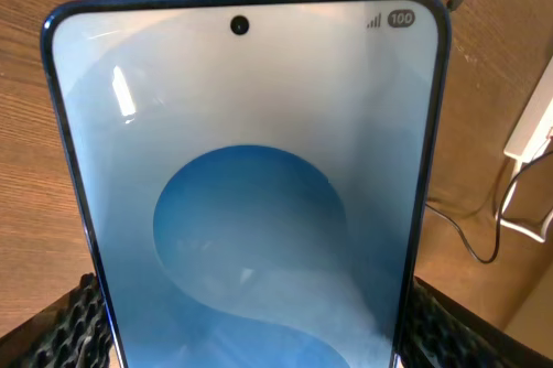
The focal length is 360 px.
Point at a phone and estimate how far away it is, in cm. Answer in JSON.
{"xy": [247, 103], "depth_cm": 6.9}
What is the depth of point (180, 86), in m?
0.068
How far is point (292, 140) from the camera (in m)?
0.072
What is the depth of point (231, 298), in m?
0.086
